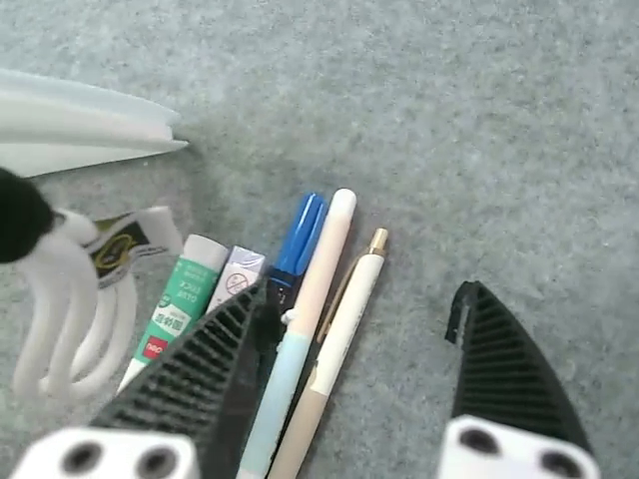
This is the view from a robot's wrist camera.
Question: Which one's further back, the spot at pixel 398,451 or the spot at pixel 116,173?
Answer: spot at pixel 116,173

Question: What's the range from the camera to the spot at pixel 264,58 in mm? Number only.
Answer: 251

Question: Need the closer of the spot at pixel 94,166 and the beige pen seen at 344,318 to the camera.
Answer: beige pen seen at 344,318

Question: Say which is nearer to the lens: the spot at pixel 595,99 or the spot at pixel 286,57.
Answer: spot at pixel 595,99

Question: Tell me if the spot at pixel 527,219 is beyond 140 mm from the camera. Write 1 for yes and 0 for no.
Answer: 1

